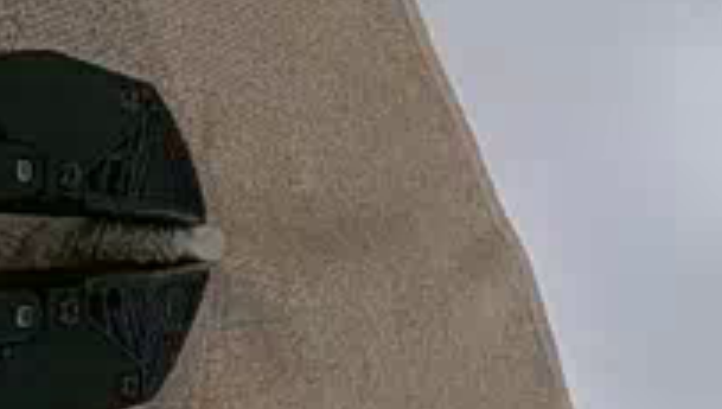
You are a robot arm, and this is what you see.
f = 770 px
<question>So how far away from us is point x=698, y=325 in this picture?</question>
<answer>0.426 m</answer>
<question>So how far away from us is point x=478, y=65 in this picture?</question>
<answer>0.314 m</answer>
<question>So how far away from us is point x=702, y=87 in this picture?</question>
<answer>0.415 m</answer>
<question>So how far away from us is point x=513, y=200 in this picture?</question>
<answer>0.327 m</answer>
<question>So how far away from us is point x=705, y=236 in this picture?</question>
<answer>0.425 m</answer>
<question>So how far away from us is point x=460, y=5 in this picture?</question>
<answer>0.309 m</answer>
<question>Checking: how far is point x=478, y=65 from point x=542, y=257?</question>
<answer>0.092 m</answer>
